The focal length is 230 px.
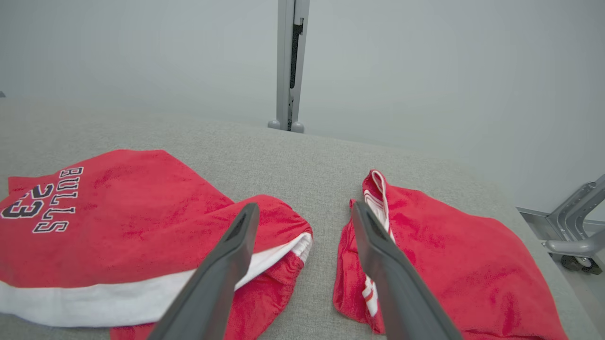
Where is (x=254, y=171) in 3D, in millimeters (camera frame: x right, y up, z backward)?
(-63, 25, -313)

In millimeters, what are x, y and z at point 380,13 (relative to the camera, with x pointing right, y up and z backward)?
(176, 393, -505)

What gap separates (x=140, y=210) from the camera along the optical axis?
177 millimetres

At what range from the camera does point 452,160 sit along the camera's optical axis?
1.413 ft

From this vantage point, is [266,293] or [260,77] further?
[260,77]

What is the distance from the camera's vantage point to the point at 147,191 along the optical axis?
190 millimetres

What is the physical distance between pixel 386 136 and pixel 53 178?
707mm

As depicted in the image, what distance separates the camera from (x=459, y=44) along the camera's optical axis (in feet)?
1.698

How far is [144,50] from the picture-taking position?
60.5 cm

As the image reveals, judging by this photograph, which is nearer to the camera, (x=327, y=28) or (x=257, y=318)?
(x=257, y=318)

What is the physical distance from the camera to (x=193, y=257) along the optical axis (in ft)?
0.544

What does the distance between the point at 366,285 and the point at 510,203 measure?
33.8 centimetres

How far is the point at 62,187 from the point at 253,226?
0.195 metres

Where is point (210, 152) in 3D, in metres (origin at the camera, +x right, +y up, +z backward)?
(-0.132, 0.053, -0.335)

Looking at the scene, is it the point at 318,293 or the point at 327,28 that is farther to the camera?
the point at 327,28

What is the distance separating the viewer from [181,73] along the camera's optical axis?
0.637 meters

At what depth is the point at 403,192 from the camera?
0.281 metres

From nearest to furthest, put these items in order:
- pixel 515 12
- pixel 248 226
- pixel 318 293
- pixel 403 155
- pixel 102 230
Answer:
pixel 248 226 < pixel 102 230 < pixel 318 293 < pixel 403 155 < pixel 515 12

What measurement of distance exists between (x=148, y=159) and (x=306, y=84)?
522 mm

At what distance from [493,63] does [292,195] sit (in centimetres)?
61.1

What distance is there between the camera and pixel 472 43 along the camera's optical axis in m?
0.512

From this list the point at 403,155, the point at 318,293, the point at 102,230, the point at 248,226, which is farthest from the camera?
the point at 403,155
